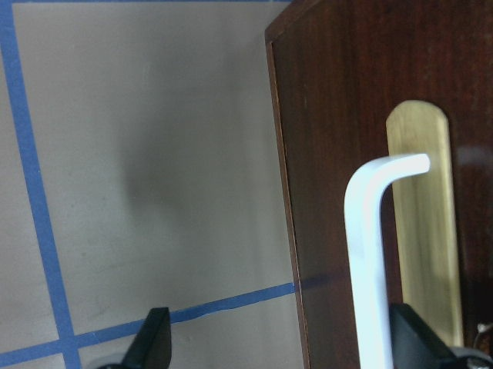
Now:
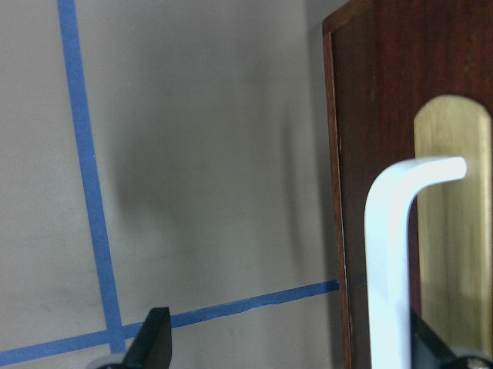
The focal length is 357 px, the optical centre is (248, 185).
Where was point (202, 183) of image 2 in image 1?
[149, 193]
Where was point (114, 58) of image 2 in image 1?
[56, 75]
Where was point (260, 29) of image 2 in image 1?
[202, 42]
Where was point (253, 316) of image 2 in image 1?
[207, 322]
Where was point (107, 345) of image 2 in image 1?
[60, 355]
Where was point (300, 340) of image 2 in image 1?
[257, 344]
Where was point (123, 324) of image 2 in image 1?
[75, 333]
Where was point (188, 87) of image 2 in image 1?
[131, 101]
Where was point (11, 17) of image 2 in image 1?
out of view
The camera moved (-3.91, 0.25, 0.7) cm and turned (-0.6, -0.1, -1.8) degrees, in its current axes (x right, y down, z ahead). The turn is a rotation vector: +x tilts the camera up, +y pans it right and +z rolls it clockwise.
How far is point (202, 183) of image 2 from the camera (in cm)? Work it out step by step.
In image 1: (149, 193)
Lens distortion: small
Without the rotation = (149, 193) rotated by (0.6, 0.1, 1.8) degrees = (150, 186)
Shift in x = 150 − 202 = -52 px
Pixels from centre = 150 − 248 = -98 px
Depth = (focal length × move right − pixels from centre × move ahead) / shift = (357 × (-3.91) − (-98) × 0.7) / (-52) = (-1395.87 − (-68.6)) / (-52) = -1327.27 / (-52) = 25.5 cm
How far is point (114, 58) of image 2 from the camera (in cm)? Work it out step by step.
In image 1: (56, 75)
Lens distortion: small
Without the rotation = (56, 75) rotated by (0.6, 0.1, 1.8) degrees = (60, 65)
Shift in x = 60 − 114 = -54 px
Pixels from centre = 60 − 248 = -188 px
Depth = (focal length × move right − pixels from centre × move ahead) / shift = (357 × (-3.91) − (-188) × 0.7) / (-54) = (-1395.87 − (-131.6)) / (-54) = -1264.27 / (-54) = 23.4 cm
